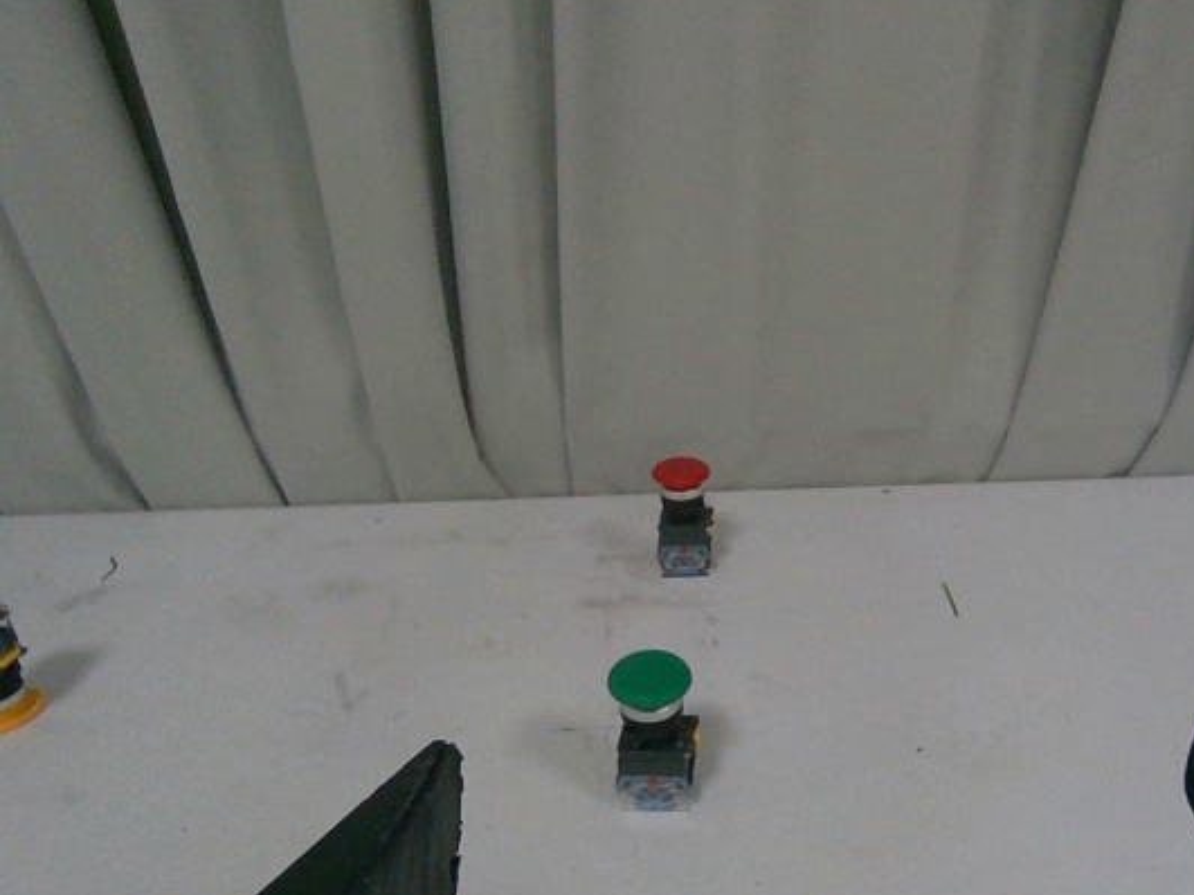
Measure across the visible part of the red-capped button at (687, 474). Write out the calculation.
Actual span ≈ 3.6 cm
Edge pixels: (653, 474), (709, 474)
Apparent span = 709 - 653 = 56 px
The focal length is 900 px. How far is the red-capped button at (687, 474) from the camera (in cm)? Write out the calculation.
Depth = focal length * actual span / apparent span = 900 * 3.6 / 56 = 57.9 cm
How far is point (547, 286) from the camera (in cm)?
60.7
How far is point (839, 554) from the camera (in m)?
0.63
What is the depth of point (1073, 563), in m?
0.62
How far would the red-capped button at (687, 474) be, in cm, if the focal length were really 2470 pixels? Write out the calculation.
Depth = focal length * actual span / apparent span = 2470 * 3.6 / 56 = 158.8 cm
